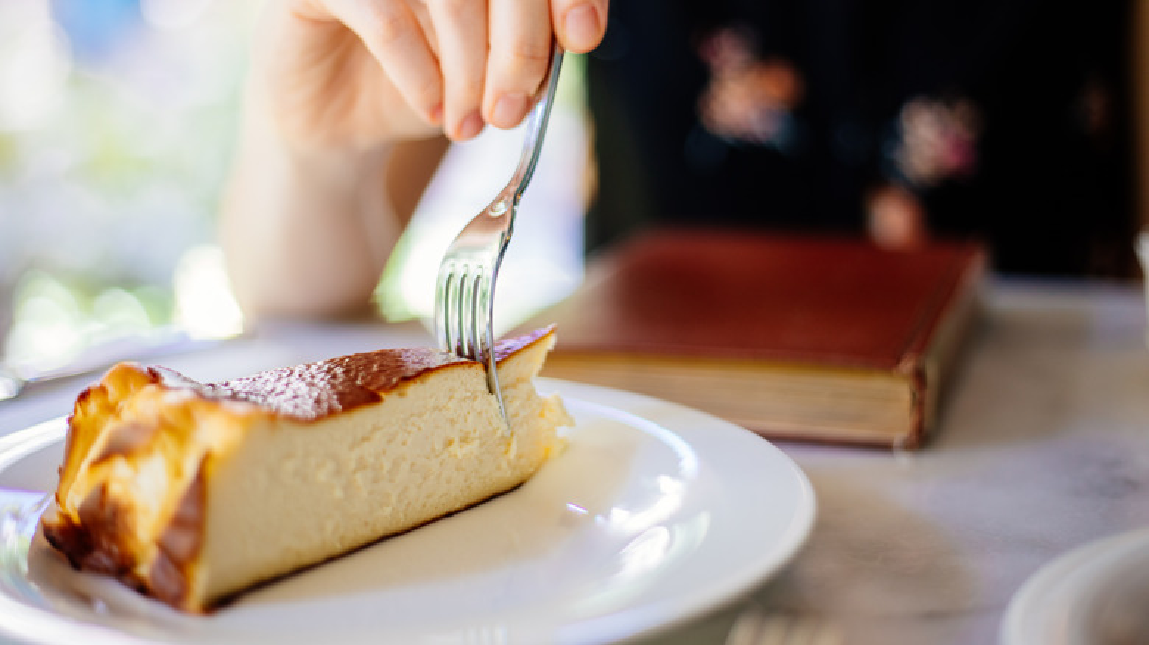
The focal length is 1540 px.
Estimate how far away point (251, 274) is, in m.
0.795
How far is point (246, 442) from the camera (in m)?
0.388
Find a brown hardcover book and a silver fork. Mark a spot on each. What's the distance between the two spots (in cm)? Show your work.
Brown hardcover book: pixel (775, 332), depth ≈ 55.4 cm
Silver fork: pixel (488, 252), depth ≈ 47.3 cm
Offset in the image plane ≈ 10.2 cm
Depth offset = 55.4 − 47.3 = 8.1 cm
Total distance = √(offset in the image plane² + depth offset²) = √(10.2² + 8.1²) = 13.0 cm
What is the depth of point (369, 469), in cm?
42.0
